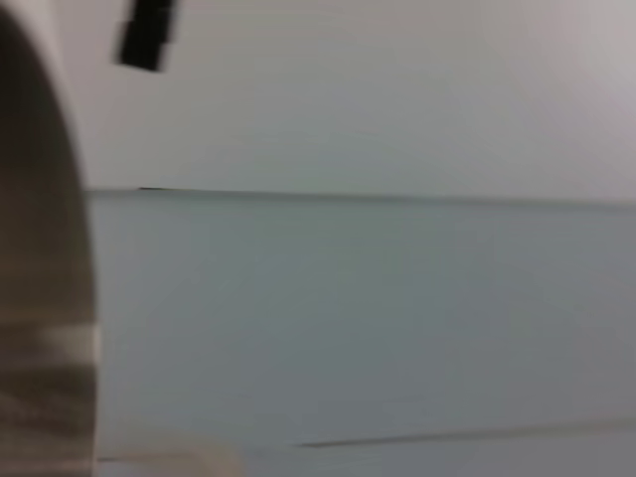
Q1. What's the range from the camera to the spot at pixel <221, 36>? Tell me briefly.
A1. About 68.7 cm from the camera.

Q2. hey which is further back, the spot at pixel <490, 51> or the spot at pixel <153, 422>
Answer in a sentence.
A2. The spot at pixel <490, 51> is further.

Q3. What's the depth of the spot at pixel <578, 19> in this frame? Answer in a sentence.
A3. Its depth is about 73.3 cm.

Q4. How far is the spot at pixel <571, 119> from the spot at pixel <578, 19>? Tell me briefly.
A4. Estimated: 13.0 cm.

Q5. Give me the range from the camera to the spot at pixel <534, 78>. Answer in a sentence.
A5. Its depth is about 76.4 cm.

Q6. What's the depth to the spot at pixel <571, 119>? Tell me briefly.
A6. About 80.4 cm from the camera.

